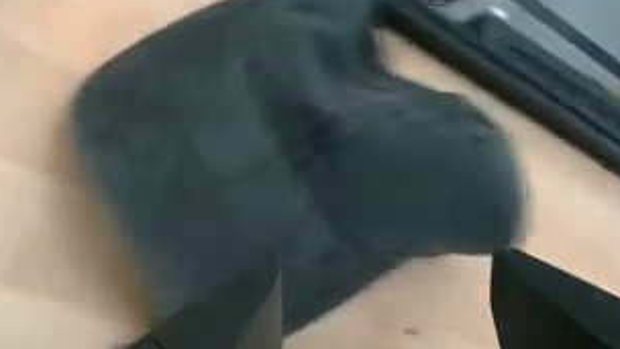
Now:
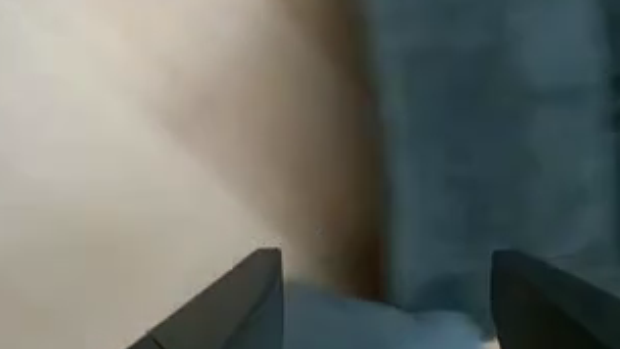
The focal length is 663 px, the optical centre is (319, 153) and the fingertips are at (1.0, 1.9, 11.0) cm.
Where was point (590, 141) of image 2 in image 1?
[287, 187]
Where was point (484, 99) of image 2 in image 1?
[191, 196]
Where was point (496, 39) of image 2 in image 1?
[186, 158]
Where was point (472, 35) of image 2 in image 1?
[164, 165]
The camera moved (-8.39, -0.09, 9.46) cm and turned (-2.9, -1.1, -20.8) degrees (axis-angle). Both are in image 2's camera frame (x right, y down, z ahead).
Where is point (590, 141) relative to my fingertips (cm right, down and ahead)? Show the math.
In image 1: (287, 187)
Lens distortion: small
Without the rotation = (287, 187) rotated by (2.9, 1.1, 20.8) degrees = (296, 143)
Shift in x = 296 − 590 = -294 px
Pixels from centre = 296 − 319 = -23 px
Depth = (focal length × move right − pixels from centre × move ahead) ÷ shift = (663 × (-8.39) − (-23) × 9.46) ÷ (-294) = (-5562.57 − (-217.58)) ÷ (-294) = -5344.99 ÷ (-294) = 18.2 cm
Right of the camera = (x − centre x) × depth ÷ focal length = (590 − 319) × 18.2 ÷ 663 = 7.4 cm
Down from the camera = (y − centre y) × depth ÷ focal length = (141 − 153) × 18.2 ÷ 663 = -0.3 cm
Offset = (right, down, depth) − fingertips = (7.4, -0.3, 18.2) − (1.0, 1.9, 11.0) = (6.4, -2.2, 7.2) cm
Between the fingers? no
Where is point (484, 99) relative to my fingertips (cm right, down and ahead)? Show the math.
In image 1: (191, 196)
Lens distortion: small
Without the rotation = (191, 196) rotated by (2.9, 1.1, 20.8) degrees = (203, 117)
Shift in x = 203 − 484 = -281 px
Pixels from centre = 203 − 319 = -116 px
Depth = (focal length × move right − pixels from centre × move ahead) ÷ shift = (663 × (-8.39) − (-116) × 9.46) ÷ (-281) = (-5562.57 − (-1097.36)) ÷ (-281) = -4465.21 ÷ (-281) = 15.9 cm
Right of the camera = (x − centre x) × depth ÷ focal length = (484 − 319) × 15.9 ÷ 663 = 4.0 cm
Down from the camera = (y − centre y) × depth ÷ focal length = (99 − 153) × 15.9 ÷ 663 = -1.3 cm
Offset = (right, down, depth) − fingertips = (4.0, -1.3, 15.9) − (1.0, 1.9, 11.0) = (3.0, -3.2, 4.9) cm
Between the fingers? no
